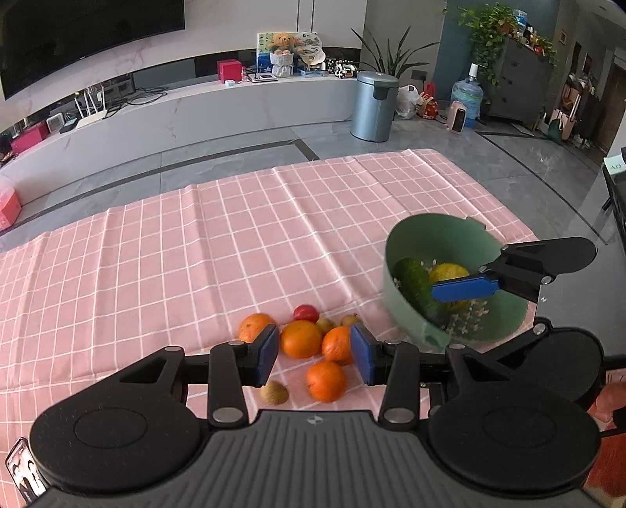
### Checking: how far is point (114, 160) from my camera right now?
51.4 inches.

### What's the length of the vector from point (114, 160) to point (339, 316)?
64.6 inches.

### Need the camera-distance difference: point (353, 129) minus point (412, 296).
51.2 inches.

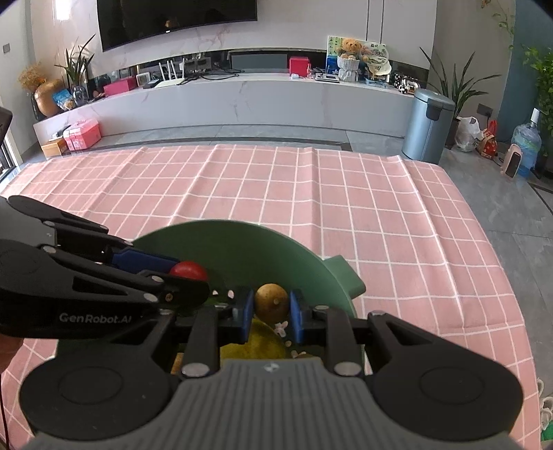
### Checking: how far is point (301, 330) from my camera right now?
3.8 inches.

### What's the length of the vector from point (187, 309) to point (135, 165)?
15.4 inches.

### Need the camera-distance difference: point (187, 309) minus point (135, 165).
-11.2 inches.

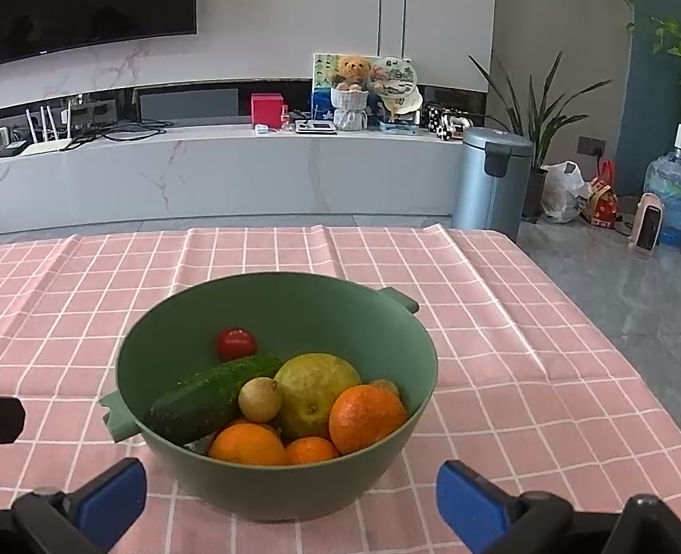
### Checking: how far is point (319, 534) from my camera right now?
10.3 inches.

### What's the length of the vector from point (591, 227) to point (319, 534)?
85.1 inches.

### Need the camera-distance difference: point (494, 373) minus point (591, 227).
-64.5 inches.

